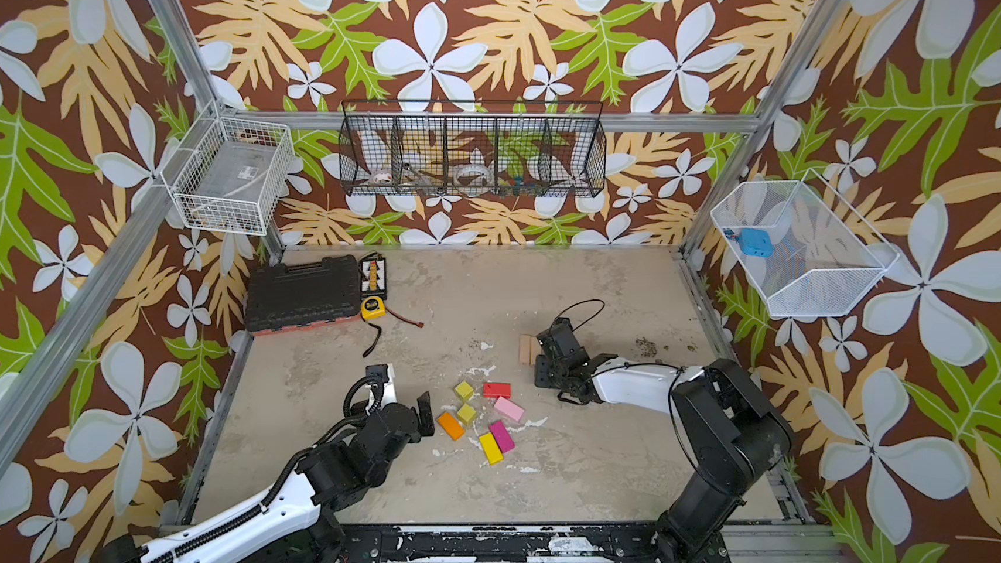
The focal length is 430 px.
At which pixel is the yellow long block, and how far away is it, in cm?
(491, 449), 87.1 cm
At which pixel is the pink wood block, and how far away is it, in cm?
(503, 405), 92.2 cm
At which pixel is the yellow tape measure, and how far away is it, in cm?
(373, 307), 106.7 cm
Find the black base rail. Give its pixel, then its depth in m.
(601, 548), 0.760 m
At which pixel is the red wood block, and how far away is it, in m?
(488, 390), 0.941 m
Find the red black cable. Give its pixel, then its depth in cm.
(418, 323), 106.6 cm
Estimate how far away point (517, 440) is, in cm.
88.7
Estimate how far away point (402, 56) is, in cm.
85.3
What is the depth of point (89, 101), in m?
0.629
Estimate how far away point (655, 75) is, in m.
0.881
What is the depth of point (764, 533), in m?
0.790
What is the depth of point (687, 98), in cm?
93.0
